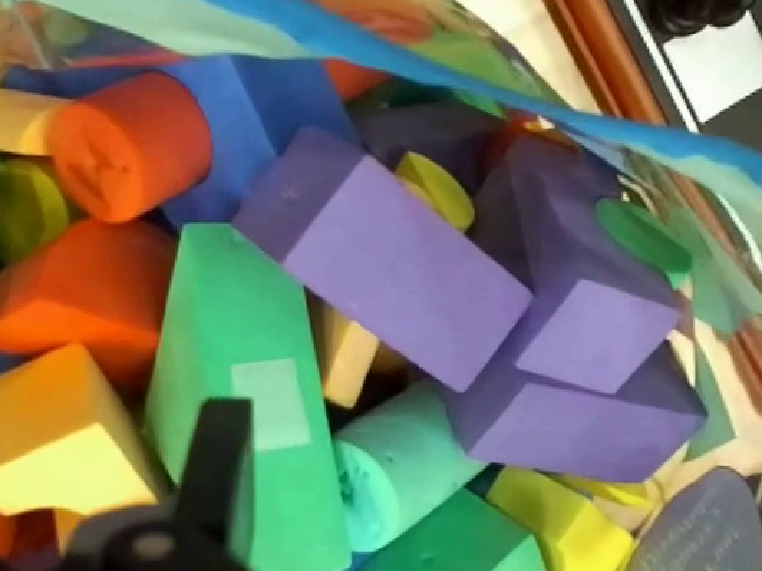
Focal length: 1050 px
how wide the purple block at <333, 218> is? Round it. 4 centimetres.
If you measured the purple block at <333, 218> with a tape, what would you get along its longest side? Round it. 8 centimetres.
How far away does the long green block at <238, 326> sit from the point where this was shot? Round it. 30 centimetres.
